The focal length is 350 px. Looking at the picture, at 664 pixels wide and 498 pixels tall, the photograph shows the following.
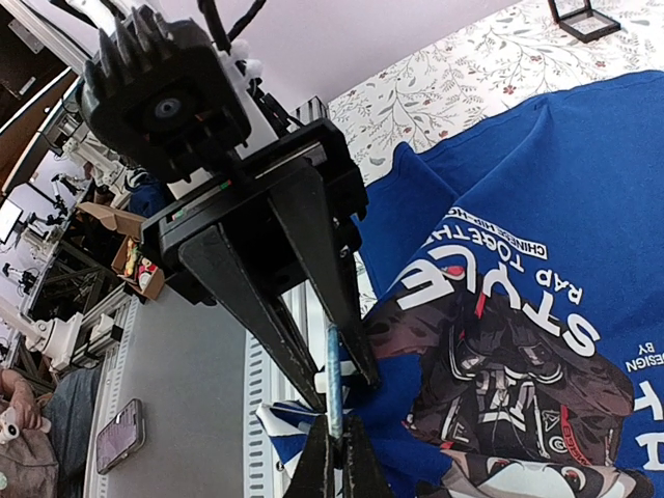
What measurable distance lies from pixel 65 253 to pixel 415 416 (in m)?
3.70

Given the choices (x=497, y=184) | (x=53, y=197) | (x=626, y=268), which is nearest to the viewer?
(x=626, y=268)

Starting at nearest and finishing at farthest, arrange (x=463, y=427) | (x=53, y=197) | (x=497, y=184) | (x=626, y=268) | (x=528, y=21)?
(x=463, y=427)
(x=626, y=268)
(x=497, y=184)
(x=528, y=21)
(x=53, y=197)

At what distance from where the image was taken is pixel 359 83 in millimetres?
634

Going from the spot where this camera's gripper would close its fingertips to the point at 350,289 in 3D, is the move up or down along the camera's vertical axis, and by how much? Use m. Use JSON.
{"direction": "up", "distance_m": 0.037}

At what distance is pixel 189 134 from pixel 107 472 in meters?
0.60

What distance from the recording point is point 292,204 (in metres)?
0.13

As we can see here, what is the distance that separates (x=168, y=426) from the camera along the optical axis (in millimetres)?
388

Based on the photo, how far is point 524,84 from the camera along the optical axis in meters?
0.35

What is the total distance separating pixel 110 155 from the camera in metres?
1.09

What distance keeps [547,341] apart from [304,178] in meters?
0.18

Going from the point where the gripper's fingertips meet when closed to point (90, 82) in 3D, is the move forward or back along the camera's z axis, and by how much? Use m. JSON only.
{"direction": "back", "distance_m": 0.031}

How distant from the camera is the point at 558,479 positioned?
10.0cm

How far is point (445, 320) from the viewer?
0.16 metres

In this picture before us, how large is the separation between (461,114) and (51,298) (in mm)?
3626

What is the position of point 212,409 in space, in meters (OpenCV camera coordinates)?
(-0.140, 0.186, 0.362)

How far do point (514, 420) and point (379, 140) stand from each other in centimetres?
38.6

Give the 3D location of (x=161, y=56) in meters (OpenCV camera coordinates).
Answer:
(-0.039, -0.043, 0.065)

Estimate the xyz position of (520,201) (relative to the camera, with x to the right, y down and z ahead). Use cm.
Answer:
(15.7, -3.8, 26.8)

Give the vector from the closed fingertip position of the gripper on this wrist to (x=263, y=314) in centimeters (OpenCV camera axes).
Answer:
(-2.5, -2.9, 2.4)

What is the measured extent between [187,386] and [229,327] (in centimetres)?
10.2

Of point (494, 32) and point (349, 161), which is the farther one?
point (494, 32)

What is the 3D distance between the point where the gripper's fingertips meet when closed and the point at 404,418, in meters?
0.04

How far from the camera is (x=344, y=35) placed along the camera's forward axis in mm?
563

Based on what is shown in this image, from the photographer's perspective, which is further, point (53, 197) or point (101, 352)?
point (53, 197)

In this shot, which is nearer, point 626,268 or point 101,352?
point 626,268

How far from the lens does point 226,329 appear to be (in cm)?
42.2
